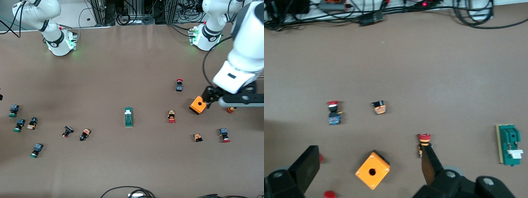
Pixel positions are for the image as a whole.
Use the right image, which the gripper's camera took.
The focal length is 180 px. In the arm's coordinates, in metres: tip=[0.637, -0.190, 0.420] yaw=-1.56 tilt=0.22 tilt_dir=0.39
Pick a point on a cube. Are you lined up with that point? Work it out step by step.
Cube: pixel (372, 171)
Spot straight below the gripper: (393, 125)
Error right in the image ≈ -0.064 m
Error up in the image ≈ -0.133 m
Image right, in the arm's axes = (cos(yaw), sin(yaw)) = (cos(-1.56), sin(-1.56)) = (0.011, -1.000)
Image up, in the arm's axes = (-sin(yaw), cos(yaw)) = (1.000, 0.011)
Move = error right × image right + error up × image up = -0.064 × (0.011, -1.000) + (-0.133) × (1.000, 0.011) = (-0.134, 0.063) m
Target = tip + move = (0.637, -0.190) + (-0.134, 0.063) = (0.503, -0.127) m
Length of the move = √((-0.134)² + 0.063²) = 0.148 m
Lined up (within 0.02 m)? 0.148 ≥ 0.02, so no
